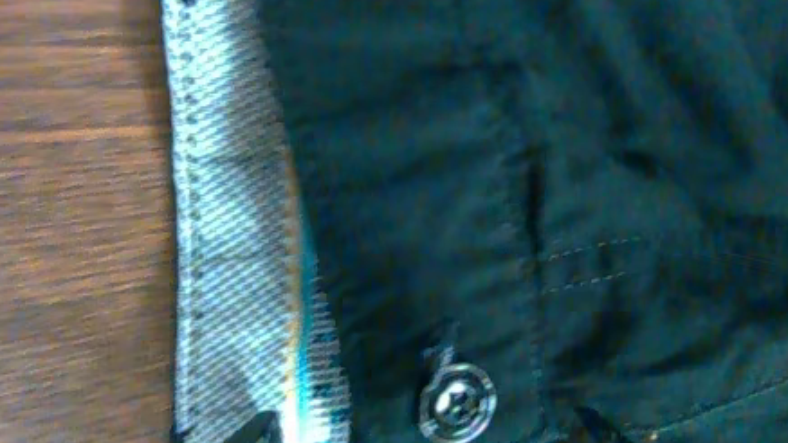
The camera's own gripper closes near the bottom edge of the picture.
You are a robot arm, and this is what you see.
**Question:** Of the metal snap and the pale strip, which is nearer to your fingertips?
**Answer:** Nearer: the metal snap

